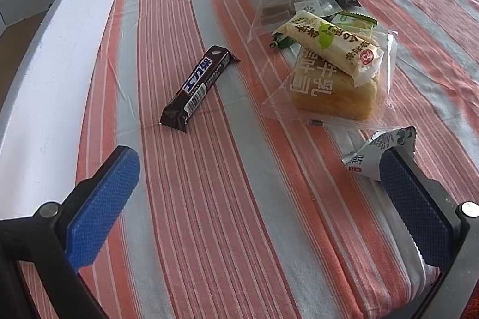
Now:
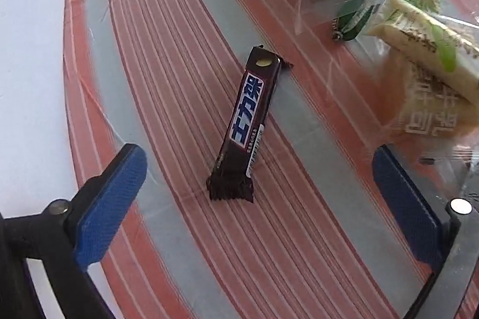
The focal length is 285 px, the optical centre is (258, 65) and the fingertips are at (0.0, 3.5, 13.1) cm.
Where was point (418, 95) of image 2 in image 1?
[302, 66]
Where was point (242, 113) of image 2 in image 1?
[193, 76]
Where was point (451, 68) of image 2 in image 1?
[326, 46]
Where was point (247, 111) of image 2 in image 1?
[197, 75]
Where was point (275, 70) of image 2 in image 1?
[223, 57]
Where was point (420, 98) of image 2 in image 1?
[302, 68]
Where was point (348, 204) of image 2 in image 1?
[251, 148]
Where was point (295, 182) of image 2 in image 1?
[218, 127]
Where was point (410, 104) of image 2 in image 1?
[295, 72]
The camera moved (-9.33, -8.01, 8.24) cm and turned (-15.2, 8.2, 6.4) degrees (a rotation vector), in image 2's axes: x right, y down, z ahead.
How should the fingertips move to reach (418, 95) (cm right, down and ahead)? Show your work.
Match in image 1: (302, 66)
Lens distortion: too large to triangulate
Depth ≈ 14.5 cm
Right of the camera ≈ 9.3 cm
Down from the camera ≈ 1.7 cm
Offset = (right, down, depth) - fingertips = (9.3, 1.7, 14.5) - (0.0, 3.5, 13.1) = (9.3, -1.8, 1.4) cm
If I closed now, would that point be between the fingertips? no
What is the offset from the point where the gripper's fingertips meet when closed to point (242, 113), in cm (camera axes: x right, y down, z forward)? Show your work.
Match in image 1: (193, 76)
Lens distortion: small
Corrected for the turn = (193, 76) rotated by (15.2, -8.2, -6.4) degrees = (144, 8)
Shift in y = 8 - 113 = -105 px
Pixels from centre = 8 - 65 = -57 px
Depth = (focal length · move down - pixels from centre · move ahead) / shift = (285 · (-8.01) - (-57) · 8.24) / (-105) = (-2282.85 - (-469.68)) / (-105) = -1813.17 / (-105) = 17.3 cm
Right of the camera = (x - centre x) · depth / focal length = (242 - 258) · 17.3 / 285 = -1.0 cm
Down from the camera = (y - centre y) · depth / focal length = (113 - 65) · 17.3 / 285 = 2.9 cm
Offset = (right, down, depth) - fingertips = (-1.0, 2.9, 17.3) - (0.0, 3.5, 13.1) = (-1.0, -0.6, 4.2) cm
If I closed now, would that point be between the fingertips? no
